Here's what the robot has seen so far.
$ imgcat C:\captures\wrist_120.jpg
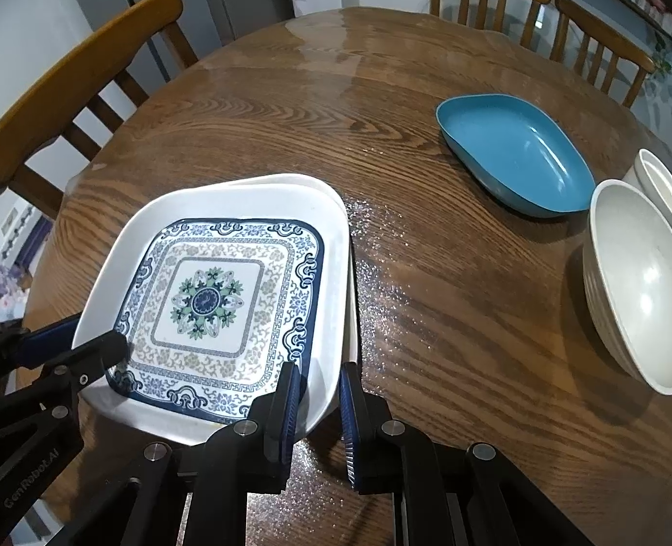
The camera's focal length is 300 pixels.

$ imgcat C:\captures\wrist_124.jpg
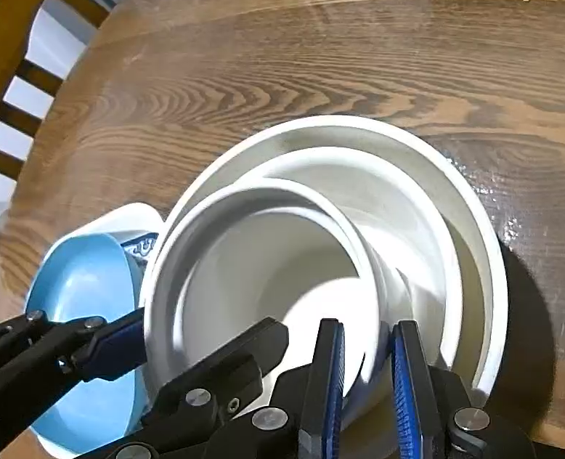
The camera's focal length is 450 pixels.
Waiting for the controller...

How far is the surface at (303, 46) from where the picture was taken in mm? Around 269 millimeters.
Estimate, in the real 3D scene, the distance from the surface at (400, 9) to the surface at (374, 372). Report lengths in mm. Around 222 millimeters.
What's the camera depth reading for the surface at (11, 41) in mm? Around 477 millimeters.
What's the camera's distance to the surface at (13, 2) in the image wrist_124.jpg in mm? Around 463 millimeters.
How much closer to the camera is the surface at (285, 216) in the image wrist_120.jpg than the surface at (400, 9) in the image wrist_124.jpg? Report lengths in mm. 88 millimeters.
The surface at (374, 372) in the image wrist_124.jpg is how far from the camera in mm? Around 104 millimeters.
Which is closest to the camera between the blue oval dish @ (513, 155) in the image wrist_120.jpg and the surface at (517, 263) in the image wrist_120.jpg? The surface at (517, 263) in the image wrist_120.jpg.
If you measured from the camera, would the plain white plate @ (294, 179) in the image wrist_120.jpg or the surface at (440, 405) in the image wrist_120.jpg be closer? The surface at (440, 405) in the image wrist_120.jpg.
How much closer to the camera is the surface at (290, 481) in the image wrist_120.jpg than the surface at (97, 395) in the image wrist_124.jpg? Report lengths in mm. 118 millimeters.
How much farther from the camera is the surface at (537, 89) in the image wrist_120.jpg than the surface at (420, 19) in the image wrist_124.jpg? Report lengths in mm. 35 millimeters.
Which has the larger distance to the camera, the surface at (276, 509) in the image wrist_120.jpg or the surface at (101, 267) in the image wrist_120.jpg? The surface at (101, 267) in the image wrist_120.jpg.
